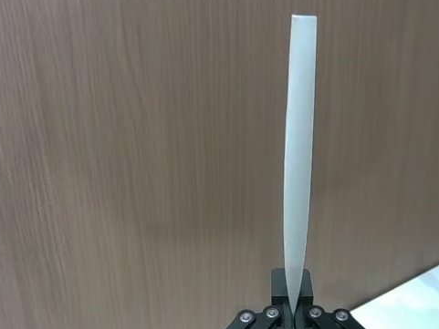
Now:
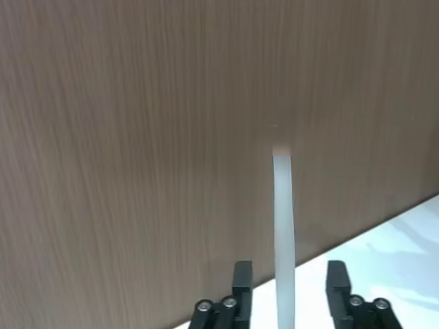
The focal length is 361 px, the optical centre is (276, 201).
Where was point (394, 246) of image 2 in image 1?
[425, 302]
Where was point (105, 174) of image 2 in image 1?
[159, 240]
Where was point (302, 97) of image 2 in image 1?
[331, 165]
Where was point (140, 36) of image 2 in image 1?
[193, 126]
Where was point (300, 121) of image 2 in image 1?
[329, 186]
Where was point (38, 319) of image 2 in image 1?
out of view
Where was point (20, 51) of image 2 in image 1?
[102, 145]
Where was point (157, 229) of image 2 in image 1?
[200, 287]
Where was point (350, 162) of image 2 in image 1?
[378, 221]
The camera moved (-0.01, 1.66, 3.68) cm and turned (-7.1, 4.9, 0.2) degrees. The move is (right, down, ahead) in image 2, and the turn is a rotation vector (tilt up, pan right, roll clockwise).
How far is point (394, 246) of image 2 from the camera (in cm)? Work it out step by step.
In image 1: (425, 302)
Lens distortion: small
Without the rotation = (425, 302) rotated by (7.1, -4.9, -0.2) degrees = (387, 252)
Disparity in x = 387 - 394 = -7 px, too small to triangulate
Estimated depth: about 55.9 cm
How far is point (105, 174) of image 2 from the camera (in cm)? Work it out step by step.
In image 1: (159, 240)
Lens distortion: small
Without the rotation = (159, 240) rotated by (7.1, -4.9, -0.2) degrees = (125, 196)
Disparity in y = 196 - 174 = 22 px
Pixels from centre = 196 - 201 = -5 px
Depth = (focal length * move down - pixels from centre * move ahead) / disparity = (361 * 1.66 - (-5) * 3.68) / 22 = (599.26 - (-18.4)) / 22 = 617.66 / 22 = 28.1 cm
